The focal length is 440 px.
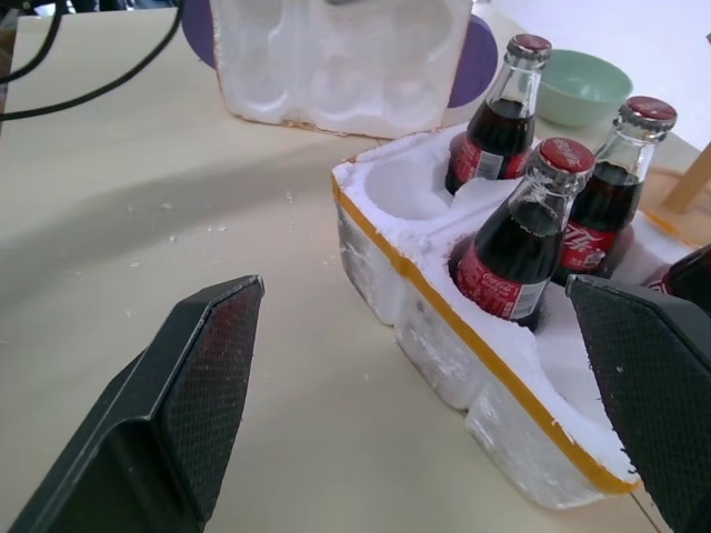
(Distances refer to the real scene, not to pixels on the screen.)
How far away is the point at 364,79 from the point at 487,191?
8.74 inches

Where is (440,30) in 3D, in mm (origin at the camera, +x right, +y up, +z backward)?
(88, 232, -424)

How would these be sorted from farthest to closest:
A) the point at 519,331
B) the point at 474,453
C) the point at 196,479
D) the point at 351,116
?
the point at 351,116, the point at 474,453, the point at 519,331, the point at 196,479

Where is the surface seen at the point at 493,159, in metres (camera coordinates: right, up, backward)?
(0.106, 0.079, -0.321)

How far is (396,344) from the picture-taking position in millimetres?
336

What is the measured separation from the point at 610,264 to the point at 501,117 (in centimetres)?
12.7

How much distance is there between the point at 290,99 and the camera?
0.487 m

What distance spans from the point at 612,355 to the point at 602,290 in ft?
0.043

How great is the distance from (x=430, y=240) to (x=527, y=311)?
7.2cm

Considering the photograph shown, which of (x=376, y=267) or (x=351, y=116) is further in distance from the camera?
(x=351, y=116)

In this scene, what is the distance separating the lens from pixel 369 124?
50.2cm

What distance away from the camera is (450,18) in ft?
1.363

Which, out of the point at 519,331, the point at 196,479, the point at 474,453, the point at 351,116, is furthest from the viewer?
the point at 351,116

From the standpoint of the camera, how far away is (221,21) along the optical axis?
17.20 inches

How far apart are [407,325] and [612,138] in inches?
6.61

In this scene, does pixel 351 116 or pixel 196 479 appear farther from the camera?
pixel 351 116

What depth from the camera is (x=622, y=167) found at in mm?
251

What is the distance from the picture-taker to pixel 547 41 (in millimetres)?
297

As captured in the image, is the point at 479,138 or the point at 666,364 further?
the point at 479,138

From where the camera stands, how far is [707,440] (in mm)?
61

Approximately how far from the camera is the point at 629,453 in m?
0.078

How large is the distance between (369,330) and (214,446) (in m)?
0.276

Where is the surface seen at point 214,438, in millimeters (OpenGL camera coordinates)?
(-22, -28, -71)
